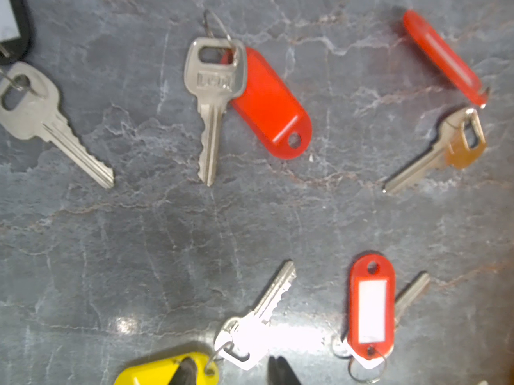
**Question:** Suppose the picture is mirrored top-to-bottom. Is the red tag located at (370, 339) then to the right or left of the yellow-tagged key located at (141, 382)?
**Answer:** Right.

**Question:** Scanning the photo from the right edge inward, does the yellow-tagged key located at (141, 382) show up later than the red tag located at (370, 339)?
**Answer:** Yes.

